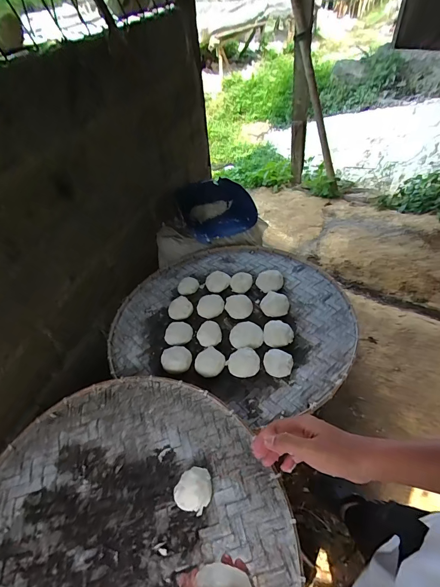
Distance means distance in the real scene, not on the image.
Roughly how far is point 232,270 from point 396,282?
139.1 cm

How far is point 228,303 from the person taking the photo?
1.03 meters

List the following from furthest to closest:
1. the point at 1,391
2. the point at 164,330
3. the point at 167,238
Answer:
the point at 167,238 > the point at 164,330 > the point at 1,391

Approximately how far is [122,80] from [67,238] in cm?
53.4

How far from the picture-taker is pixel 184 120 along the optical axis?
1462 mm

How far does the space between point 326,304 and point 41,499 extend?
0.88m

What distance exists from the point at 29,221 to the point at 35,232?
0.03 metres

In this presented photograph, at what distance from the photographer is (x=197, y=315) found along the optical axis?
1025 millimetres

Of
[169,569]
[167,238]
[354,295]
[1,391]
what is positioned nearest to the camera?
[169,569]

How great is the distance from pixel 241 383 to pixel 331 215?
2.10 meters

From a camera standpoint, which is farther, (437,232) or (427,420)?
(437,232)

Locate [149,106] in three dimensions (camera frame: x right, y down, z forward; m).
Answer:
(-0.256, -0.677, 1.195)

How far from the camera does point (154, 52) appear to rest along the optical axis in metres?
1.17

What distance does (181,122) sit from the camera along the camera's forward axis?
4.703 feet

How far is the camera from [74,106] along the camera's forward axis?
2.857 feet

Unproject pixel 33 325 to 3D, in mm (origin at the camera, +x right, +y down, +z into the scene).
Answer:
(-499, 87, 883)

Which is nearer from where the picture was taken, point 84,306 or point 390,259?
point 84,306

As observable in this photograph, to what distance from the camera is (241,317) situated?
1.01m

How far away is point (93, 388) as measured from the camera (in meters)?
0.86

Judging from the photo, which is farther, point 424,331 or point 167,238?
point 424,331

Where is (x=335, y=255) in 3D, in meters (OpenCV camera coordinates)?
(0.801, -0.260, 2.279)

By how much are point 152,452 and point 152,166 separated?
103.7cm

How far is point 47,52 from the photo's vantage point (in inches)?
29.98
